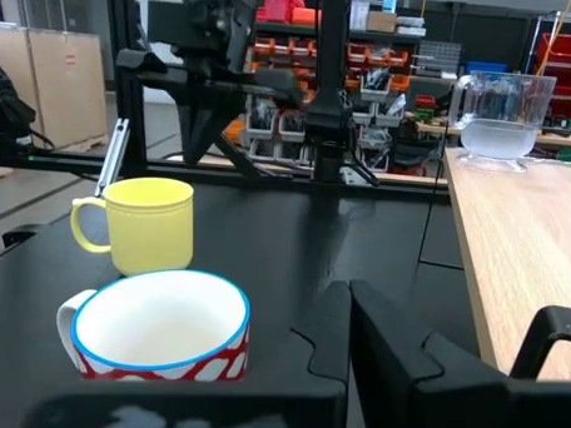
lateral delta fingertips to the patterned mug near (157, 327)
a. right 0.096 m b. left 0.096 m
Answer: b
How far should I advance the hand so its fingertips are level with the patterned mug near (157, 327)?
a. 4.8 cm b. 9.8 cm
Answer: b
